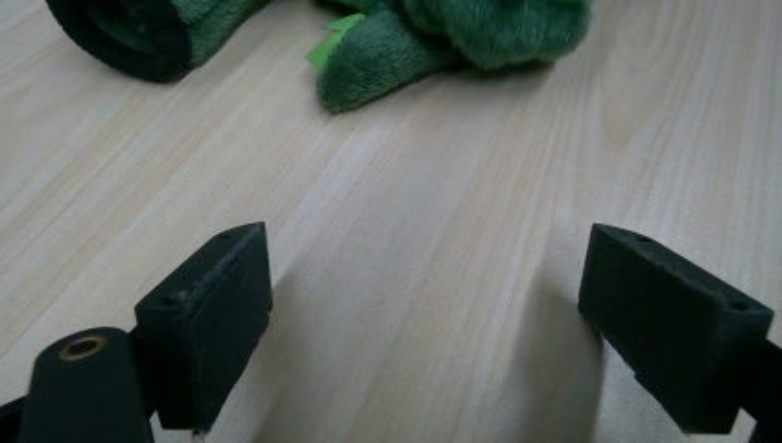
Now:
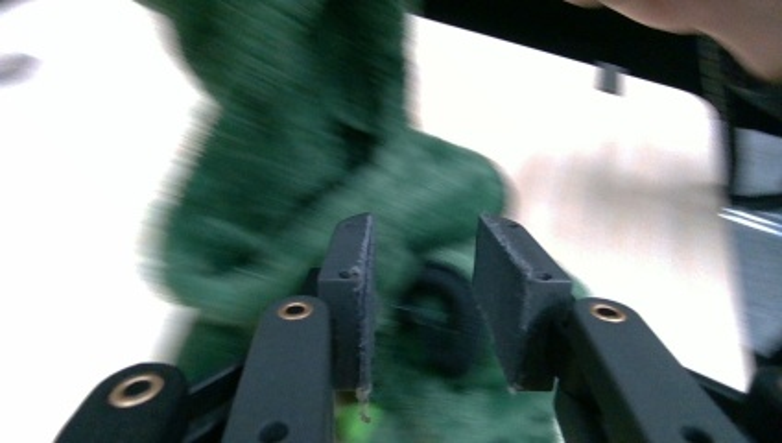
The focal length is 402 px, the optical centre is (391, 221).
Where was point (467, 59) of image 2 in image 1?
out of view
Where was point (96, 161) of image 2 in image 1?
out of view
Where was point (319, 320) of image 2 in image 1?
on the gripper
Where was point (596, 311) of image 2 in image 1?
on the gripper
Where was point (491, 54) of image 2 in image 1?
out of view
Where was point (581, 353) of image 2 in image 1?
on the gripper
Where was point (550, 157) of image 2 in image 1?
out of view
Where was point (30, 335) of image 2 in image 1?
out of view
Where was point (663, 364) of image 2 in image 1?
on the gripper
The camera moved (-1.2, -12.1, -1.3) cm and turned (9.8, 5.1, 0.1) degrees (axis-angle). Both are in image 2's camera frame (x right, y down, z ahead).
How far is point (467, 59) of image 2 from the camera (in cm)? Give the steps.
Match in image 1: out of view, so can't triangulate
Depth: about 35.6 cm
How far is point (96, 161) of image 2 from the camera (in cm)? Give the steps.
Match in image 1: out of view, so can't triangulate
Depth: about 24.9 cm
